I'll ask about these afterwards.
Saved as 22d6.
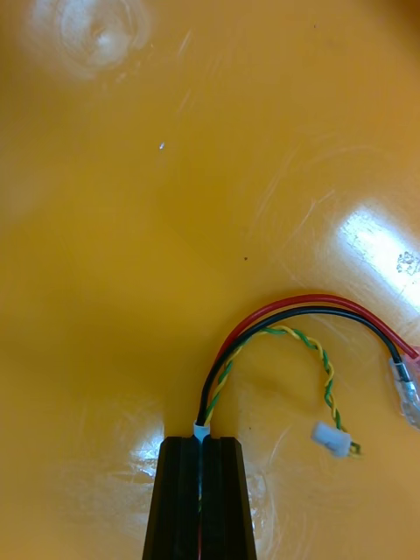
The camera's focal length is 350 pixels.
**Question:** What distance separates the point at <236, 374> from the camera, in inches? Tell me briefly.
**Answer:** About 3.8 inches.

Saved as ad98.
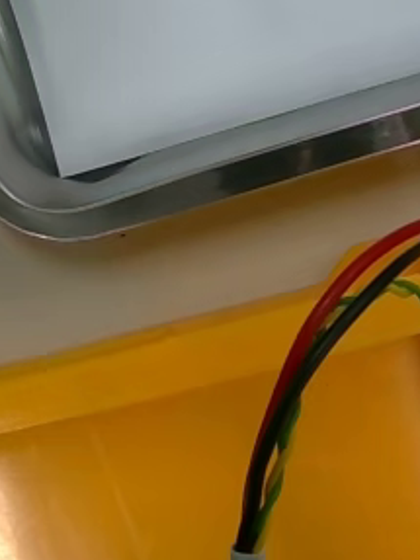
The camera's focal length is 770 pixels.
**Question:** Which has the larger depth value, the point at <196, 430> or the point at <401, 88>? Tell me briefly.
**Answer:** It's the point at <196, 430>.

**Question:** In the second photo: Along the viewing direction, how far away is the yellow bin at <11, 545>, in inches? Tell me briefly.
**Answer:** About 12.6 inches.

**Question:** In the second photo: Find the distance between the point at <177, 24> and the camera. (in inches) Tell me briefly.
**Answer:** It's roughly 9.6 inches from the lens.

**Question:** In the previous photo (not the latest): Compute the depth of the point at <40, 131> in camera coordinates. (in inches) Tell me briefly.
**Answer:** Roughly 3.1 inches.

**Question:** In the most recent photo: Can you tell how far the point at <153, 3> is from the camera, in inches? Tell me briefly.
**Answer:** Roughly 9.6 inches.

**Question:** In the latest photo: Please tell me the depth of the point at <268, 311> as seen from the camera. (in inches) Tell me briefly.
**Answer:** 8.0 inches.

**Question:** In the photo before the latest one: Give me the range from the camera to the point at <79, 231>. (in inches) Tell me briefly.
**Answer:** Somewhere near 3.4 inches.

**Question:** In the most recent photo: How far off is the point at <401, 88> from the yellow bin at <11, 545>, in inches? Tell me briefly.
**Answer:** Just about 9.2 inches.

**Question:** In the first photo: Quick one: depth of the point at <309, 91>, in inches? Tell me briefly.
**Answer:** The point at <309, 91> sits about 3.1 inches away.

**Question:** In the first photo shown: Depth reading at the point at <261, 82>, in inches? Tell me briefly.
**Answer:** Estimated at 3.1 inches.

